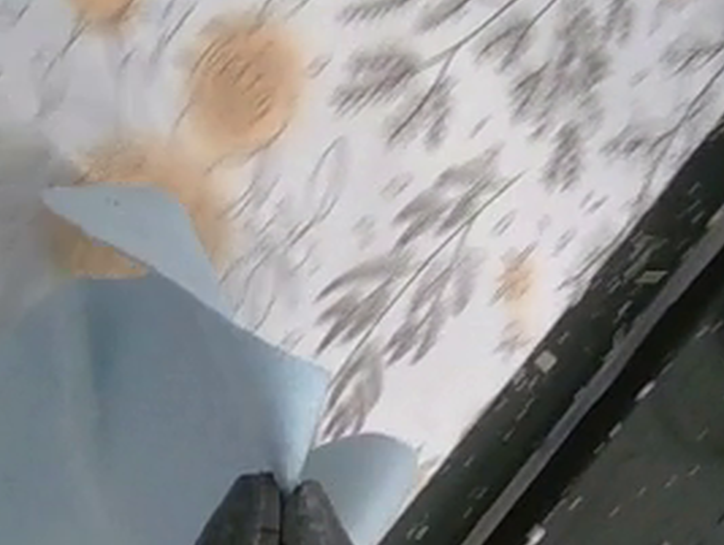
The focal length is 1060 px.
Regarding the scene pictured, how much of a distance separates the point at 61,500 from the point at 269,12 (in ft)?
0.388

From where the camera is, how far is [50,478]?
8.77 inches

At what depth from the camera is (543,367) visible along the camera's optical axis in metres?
0.311

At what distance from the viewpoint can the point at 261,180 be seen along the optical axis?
0.814 ft

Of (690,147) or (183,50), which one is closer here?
(183,50)

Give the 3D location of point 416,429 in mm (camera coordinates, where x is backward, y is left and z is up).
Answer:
(-284, -14, -43)

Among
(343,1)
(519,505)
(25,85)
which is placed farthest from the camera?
(519,505)

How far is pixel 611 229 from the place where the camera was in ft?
1.026

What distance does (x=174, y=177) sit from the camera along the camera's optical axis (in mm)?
236

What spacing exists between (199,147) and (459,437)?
0.368 feet

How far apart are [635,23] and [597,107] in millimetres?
26

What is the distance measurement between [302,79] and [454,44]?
45 millimetres

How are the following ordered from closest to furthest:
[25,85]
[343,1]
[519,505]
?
[25,85] < [343,1] < [519,505]

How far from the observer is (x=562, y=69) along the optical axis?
0.294m

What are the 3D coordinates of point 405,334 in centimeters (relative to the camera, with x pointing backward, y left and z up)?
(-27.8, -1.1, -1.7)

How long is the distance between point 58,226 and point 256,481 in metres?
0.104

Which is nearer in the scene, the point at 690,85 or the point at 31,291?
the point at 31,291

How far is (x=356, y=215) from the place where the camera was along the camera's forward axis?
0.264 metres

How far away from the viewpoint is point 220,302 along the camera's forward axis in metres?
0.245

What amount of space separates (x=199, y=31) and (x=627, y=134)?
13.6 centimetres

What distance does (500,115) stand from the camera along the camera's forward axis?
11.21 inches

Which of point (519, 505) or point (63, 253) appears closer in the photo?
point (63, 253)

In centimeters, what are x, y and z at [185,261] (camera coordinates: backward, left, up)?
(-23.8, 4.0, 0.2)
